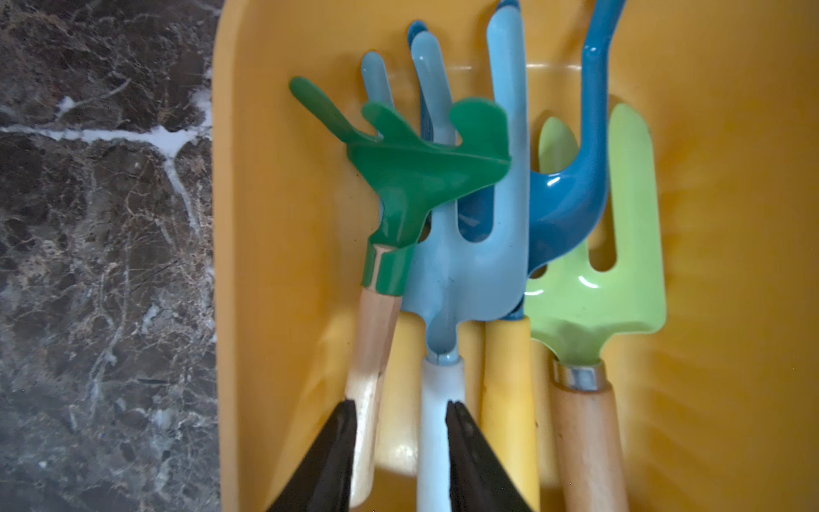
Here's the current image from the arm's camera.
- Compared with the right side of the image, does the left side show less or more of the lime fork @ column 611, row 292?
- less
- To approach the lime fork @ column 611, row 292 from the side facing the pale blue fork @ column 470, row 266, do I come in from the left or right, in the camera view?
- left
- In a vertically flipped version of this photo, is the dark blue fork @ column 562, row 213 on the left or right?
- right
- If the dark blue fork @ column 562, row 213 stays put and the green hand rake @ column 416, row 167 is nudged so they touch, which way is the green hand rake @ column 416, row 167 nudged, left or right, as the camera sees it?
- right
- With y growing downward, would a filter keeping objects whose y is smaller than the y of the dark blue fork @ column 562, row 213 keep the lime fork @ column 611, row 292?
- no
